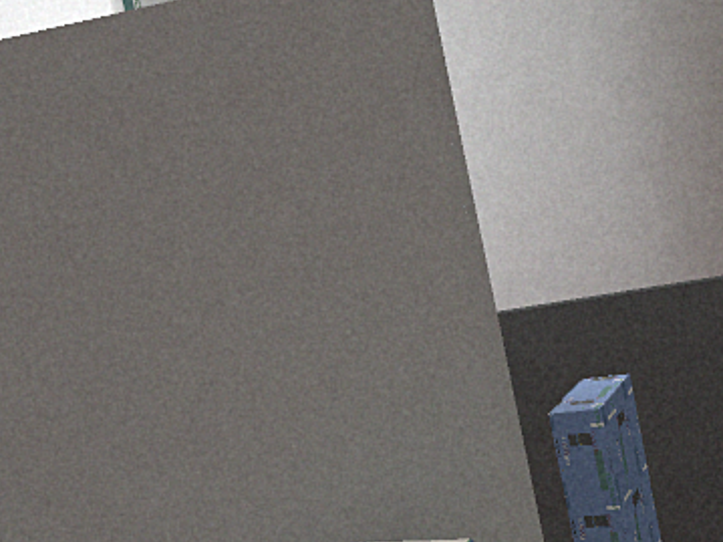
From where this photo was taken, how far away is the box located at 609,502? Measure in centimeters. Roughly 84.6 centimetres.
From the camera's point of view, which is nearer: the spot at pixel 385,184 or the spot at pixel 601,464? The spot at pixel 385,184.
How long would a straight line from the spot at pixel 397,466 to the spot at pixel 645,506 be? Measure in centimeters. Roughly 34.9 centimetres.
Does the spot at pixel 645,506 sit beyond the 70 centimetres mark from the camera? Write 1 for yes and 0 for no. 1
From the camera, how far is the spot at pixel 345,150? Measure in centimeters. Roughly 61.2 centimetres.
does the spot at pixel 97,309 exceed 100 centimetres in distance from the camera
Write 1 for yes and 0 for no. 0
